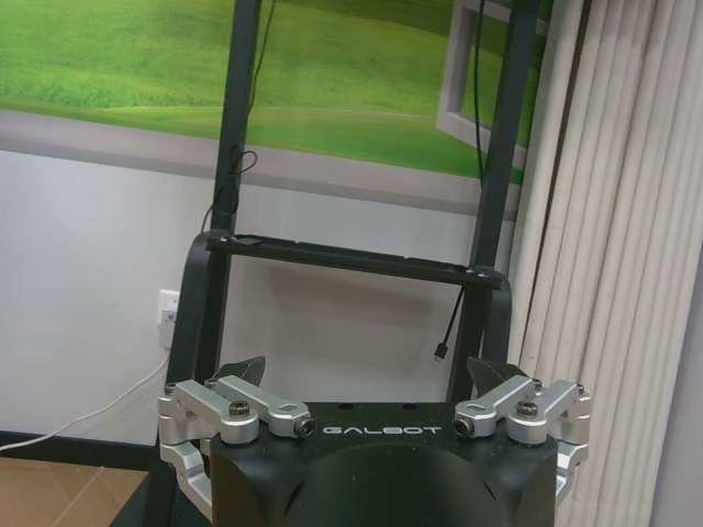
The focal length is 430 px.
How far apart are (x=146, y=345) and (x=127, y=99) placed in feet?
1.755

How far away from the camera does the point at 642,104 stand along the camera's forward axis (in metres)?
0.822

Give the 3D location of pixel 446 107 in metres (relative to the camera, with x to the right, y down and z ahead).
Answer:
(0.219, -0.354, 0.940)

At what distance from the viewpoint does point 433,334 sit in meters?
1.005

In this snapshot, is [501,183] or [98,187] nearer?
[501,183]

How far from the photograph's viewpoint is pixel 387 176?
95.2 centimetres

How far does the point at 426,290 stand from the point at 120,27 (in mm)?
860

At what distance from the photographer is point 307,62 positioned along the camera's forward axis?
91.1cm

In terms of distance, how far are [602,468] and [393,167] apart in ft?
2.558

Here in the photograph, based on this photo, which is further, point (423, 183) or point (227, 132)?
point (423, 183)

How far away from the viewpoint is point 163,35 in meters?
0.888

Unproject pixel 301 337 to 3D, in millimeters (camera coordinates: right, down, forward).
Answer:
(-104, 160, 989)

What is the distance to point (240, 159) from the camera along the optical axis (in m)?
0.812

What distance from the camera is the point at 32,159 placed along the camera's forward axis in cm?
90.2

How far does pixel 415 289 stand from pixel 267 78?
564 millimetres

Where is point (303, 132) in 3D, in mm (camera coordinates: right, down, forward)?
(-93, -294, 929)

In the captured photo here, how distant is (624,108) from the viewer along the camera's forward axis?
823mm

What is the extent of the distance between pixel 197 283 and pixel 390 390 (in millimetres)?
536

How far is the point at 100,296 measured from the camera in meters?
0.946

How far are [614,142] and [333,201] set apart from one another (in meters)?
0.572

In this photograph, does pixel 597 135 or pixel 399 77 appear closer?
pixel 597 135
